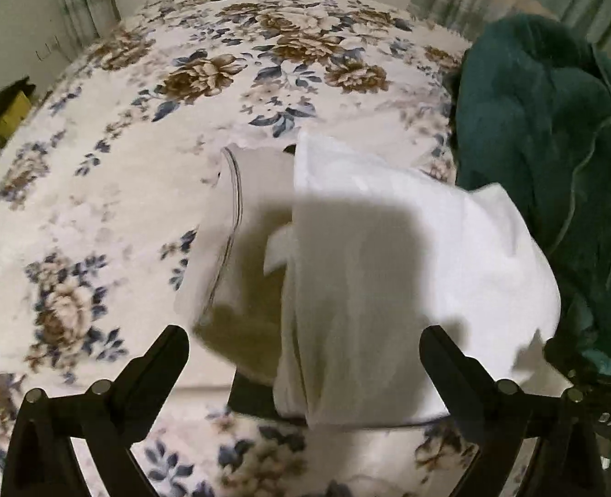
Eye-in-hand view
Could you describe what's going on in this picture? A white cloth item and a beige one lie together on a cream fabric covered in brown and blue flowers, with something dark peeking out beneath them. A bunched-up dark green fabric sits on the right, and two black gripper fingers reach in from the bottom, with a shadow falling across the cloth.
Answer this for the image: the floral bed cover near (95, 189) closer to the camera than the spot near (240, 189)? nope
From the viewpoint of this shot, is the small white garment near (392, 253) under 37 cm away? yep
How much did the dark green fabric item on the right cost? Can't tell from the photo.
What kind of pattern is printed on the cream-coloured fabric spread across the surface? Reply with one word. Floral
